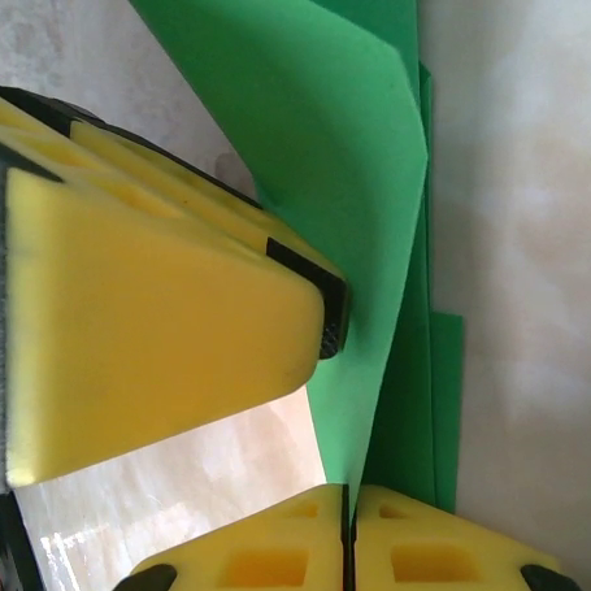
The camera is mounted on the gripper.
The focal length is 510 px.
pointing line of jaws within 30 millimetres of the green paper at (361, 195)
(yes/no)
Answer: No.
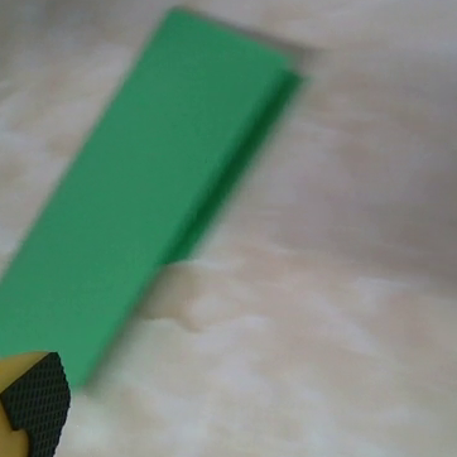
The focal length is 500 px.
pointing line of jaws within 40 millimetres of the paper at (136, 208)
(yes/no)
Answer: No.
